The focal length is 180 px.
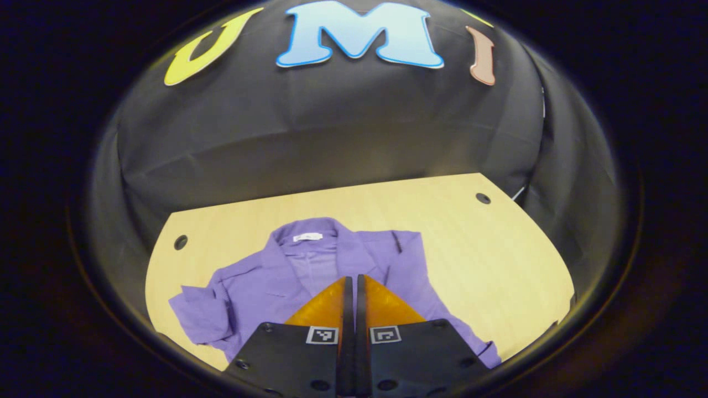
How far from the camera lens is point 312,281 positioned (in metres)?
0.268

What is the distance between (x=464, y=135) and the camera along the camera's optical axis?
0.431 metres

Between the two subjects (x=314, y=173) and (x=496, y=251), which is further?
(x=314, y=173)

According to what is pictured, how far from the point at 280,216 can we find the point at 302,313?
35.9cm

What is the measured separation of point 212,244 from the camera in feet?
1.035

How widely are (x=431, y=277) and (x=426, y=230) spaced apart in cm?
12.6

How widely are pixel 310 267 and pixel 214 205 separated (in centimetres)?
44.7

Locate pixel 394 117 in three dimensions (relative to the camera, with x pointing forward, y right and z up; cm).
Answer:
(36.7, 9.5, 23.3)

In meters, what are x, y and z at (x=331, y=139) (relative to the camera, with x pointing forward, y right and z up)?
(0.390, -0.056, 0.172)

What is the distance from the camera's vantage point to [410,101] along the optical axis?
13.32 inches

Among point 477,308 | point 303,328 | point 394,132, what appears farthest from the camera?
point 394,132

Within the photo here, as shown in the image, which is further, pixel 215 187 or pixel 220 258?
pixel 215 187

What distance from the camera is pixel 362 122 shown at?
370 mm

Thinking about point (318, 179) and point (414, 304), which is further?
point (318, 179)

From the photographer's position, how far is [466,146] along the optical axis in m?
0.468

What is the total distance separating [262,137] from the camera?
0.362m

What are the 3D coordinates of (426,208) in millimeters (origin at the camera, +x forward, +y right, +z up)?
(415, 180, -12)

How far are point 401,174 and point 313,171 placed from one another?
10.19 inches

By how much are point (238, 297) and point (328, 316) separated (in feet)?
0.868

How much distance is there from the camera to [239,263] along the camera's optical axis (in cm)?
27.7

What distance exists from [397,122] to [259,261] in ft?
1.510

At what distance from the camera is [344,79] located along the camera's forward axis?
27.8cm

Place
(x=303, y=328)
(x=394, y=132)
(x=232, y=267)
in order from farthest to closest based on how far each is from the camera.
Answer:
1. (x=394, y=132)
2. (x=232, y=267)
3. (x=303, y=328)
